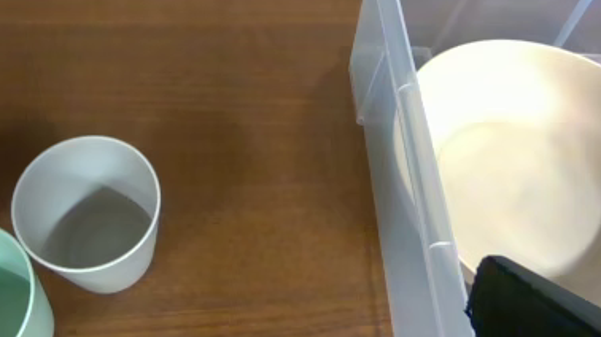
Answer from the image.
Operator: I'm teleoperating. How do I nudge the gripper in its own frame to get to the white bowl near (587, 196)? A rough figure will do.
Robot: 0.24 m to the right, 0.13 m down and 0.21 m forward.
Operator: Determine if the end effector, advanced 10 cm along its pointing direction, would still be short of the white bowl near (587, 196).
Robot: Yes.
